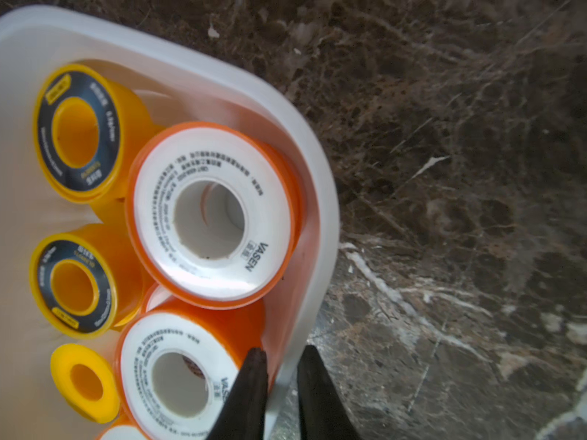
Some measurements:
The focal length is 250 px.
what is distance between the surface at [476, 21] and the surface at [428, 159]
That's roughly 6.0 centimeters.
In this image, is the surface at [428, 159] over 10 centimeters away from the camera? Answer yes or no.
yes
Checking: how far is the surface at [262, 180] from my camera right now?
Its depth is about 9.0 centimeters.
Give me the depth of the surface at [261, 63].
13.6 centimeters from the camera.
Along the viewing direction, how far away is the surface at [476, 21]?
The depth is 11.9 centimeters.
